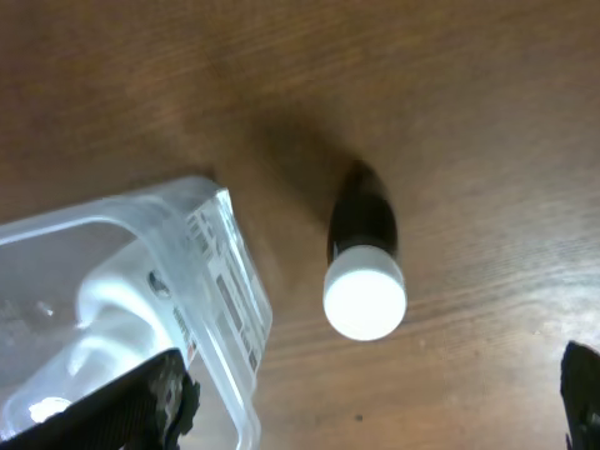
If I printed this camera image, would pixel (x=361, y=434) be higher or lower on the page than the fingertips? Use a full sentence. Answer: Pixel (x=361, y=434) is lower in the camera image.
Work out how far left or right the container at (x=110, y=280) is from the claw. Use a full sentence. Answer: In the left-right direction, the container at (x=110, y=280) is displaced from the claw by 3.9 in left.
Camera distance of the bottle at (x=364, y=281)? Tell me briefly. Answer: The bottle at (x=364, y=281) is at a depth of 5.5 in.
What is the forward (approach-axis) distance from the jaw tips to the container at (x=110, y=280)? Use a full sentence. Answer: Depth-wise, along the approach, the container at (x=110, y=280) lies in front of the fingers by 2.5 in.
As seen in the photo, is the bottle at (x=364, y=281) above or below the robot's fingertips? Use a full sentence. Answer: In the photo, the bottle at (x=364, y=281) is above the robot's fingertips.
